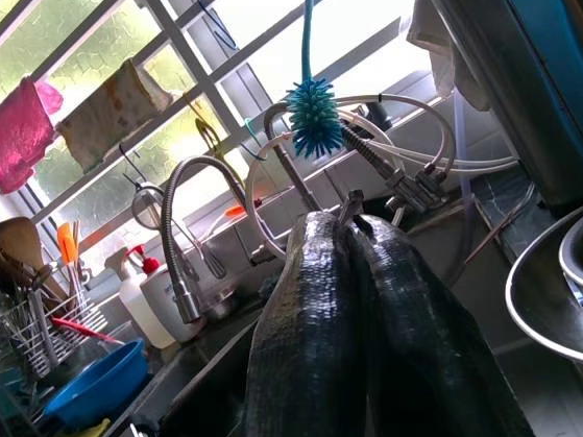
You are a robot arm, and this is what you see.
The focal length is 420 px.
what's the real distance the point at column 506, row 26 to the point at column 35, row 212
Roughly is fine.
approx. 94 cm
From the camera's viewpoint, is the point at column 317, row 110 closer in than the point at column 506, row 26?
no
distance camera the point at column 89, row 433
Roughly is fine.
approx. 60 cm
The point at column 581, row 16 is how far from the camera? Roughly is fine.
approx. 30 cm
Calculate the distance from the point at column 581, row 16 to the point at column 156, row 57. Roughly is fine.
approx. 63 cm
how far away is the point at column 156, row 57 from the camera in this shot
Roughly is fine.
approx. 72 cm
